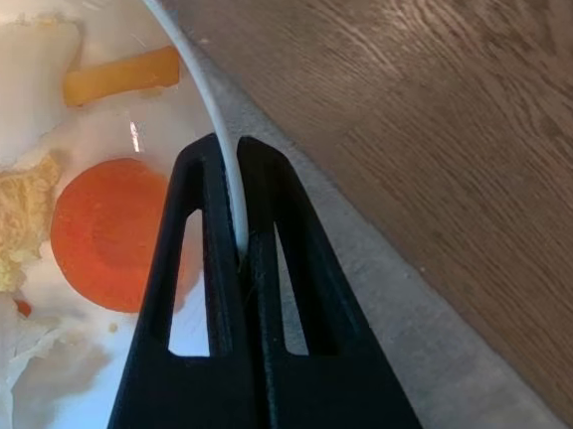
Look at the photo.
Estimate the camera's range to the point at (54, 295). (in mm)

Approximately 154 millimeters

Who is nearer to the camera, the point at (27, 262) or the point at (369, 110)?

The point at (27, 262)

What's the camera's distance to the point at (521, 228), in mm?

Approximately 789 millimeters

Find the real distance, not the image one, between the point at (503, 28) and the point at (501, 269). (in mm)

Approximately 275 millimeters

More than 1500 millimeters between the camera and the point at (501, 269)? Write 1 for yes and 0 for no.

0

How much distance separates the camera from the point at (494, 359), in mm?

Approximately 821 millimeters

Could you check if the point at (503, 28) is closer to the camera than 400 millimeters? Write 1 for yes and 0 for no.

0

